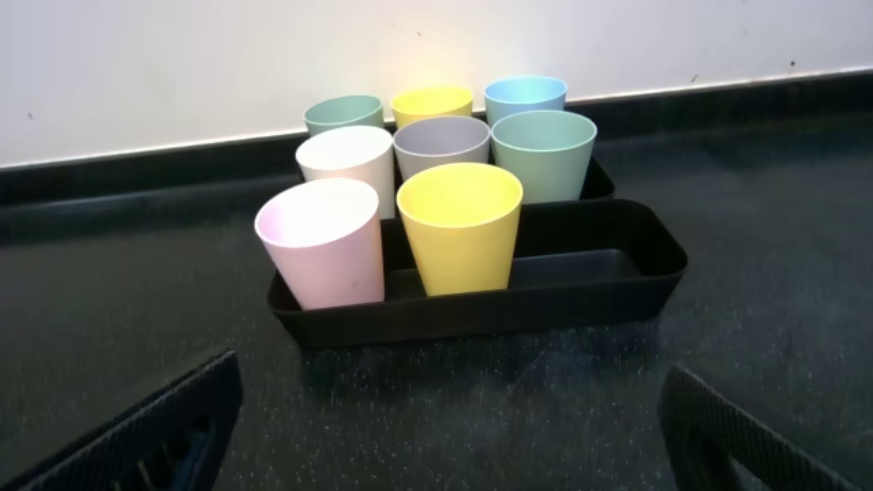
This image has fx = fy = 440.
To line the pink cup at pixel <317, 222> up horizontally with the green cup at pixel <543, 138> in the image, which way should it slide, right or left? Right
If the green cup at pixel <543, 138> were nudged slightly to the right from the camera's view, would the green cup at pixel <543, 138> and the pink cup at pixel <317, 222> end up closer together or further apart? Further apart
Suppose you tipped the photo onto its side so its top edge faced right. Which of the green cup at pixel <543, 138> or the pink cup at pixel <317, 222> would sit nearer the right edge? The green cup
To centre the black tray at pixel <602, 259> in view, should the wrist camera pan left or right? Right
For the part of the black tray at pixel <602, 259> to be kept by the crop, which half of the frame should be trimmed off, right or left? Left
